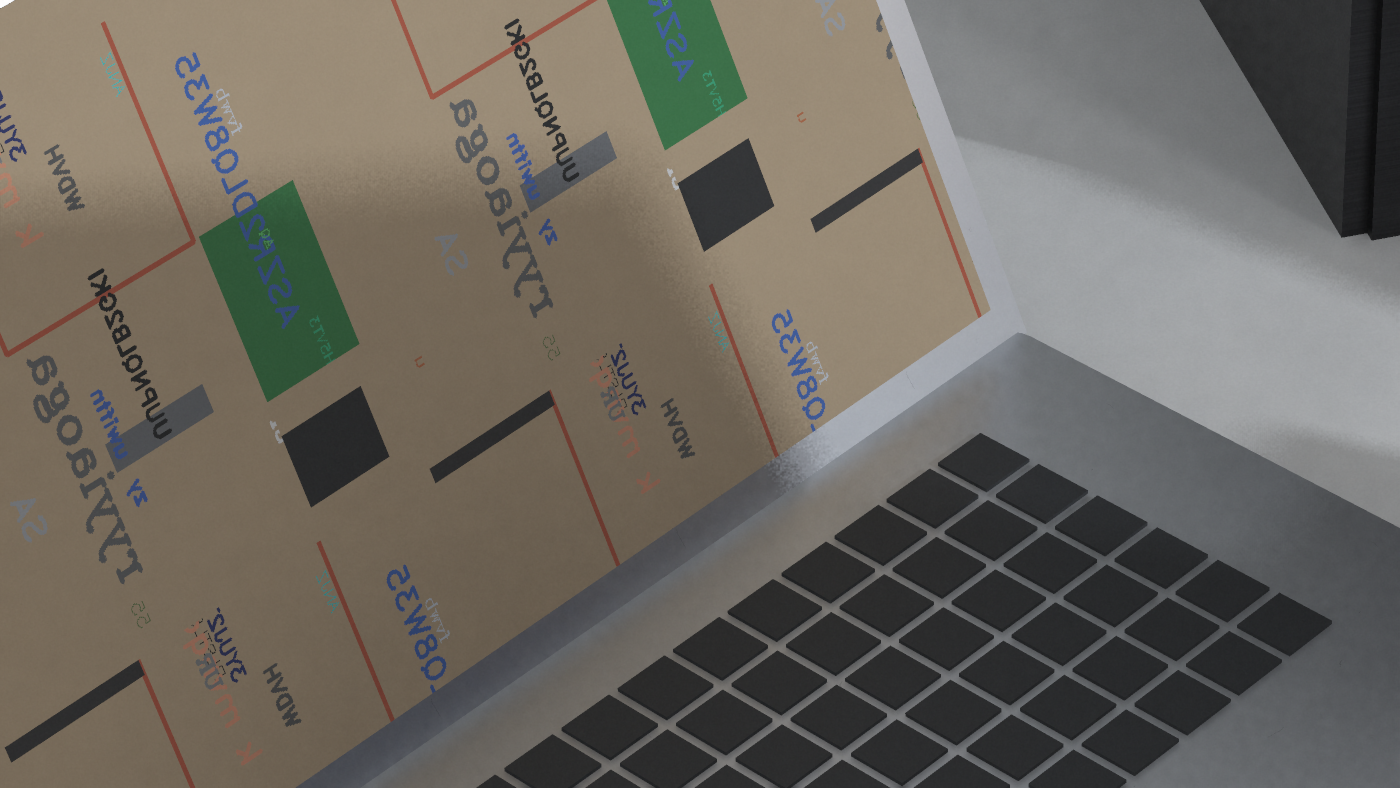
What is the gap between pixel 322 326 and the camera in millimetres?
1340

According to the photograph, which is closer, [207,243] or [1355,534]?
[207,243]

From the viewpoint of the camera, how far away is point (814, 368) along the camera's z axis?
1436 millimetres

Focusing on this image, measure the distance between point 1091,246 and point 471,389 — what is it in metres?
0.228

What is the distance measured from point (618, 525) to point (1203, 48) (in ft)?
0.943

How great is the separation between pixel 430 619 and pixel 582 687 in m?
0.041

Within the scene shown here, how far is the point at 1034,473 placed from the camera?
4.700 feet

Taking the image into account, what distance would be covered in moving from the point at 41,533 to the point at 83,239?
66 mm

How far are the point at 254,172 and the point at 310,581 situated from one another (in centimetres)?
9.5

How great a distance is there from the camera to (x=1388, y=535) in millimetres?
1411

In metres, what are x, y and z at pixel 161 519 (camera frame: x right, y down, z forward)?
(-0.121, 0.028, 1.312)

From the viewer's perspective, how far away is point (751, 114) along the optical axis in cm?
142.2

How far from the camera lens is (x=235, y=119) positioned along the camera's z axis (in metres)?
1.323

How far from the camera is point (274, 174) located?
1.330 metres

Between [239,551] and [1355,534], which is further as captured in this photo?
[1355,534]

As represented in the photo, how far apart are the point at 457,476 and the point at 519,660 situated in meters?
0.048

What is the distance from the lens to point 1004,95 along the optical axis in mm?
1586

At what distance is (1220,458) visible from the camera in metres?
1.437

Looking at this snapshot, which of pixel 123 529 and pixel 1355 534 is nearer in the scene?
pixel 123 529

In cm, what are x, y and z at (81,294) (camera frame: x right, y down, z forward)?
(-13.8, -2.2, 129.7)

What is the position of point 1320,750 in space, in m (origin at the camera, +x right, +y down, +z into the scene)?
(0.144, 0.083, 1.349)
